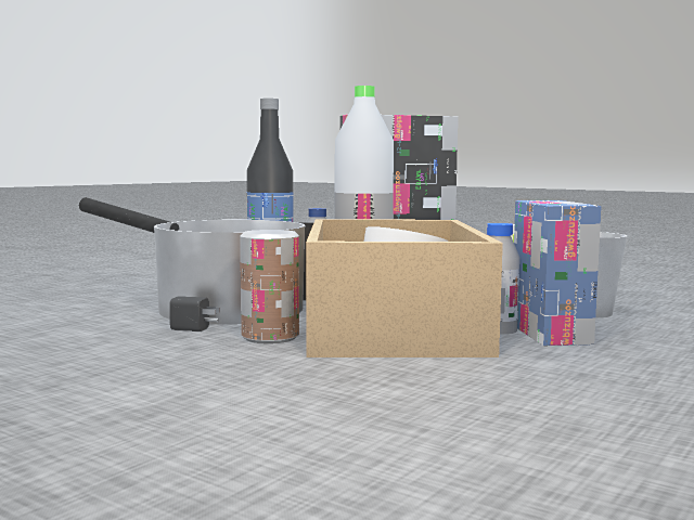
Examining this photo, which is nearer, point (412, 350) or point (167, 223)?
point (412, 350)

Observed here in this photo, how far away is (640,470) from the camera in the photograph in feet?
1.632

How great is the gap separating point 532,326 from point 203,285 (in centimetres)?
39.8

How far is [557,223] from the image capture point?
0.814m

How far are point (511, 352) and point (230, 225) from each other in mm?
486

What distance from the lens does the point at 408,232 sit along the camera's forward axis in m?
0.848

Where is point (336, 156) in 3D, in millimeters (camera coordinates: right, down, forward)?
(-15, -153, 1109)

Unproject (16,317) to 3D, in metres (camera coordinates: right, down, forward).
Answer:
(-0.424, 0.074, 0.964)

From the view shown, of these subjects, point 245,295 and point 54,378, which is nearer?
point 54,378

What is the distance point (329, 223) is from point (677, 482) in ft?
2.125

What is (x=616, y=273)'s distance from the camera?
0.976 metres

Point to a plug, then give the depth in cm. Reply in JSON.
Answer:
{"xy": [191, 313], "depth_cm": 88.4}

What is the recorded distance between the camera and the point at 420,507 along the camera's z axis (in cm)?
44.3

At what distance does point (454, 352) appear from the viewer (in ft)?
2.559

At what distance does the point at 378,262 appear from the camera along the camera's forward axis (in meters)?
0.767

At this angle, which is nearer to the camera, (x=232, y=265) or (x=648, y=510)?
(x=648, y=510)

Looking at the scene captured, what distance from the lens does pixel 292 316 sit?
841 mm

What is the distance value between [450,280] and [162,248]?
0.390 metres

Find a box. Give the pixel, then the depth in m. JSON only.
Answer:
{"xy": [557, 270], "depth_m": 0.821}

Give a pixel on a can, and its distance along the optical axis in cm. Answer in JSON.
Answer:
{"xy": [269, 286], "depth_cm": 82.2}
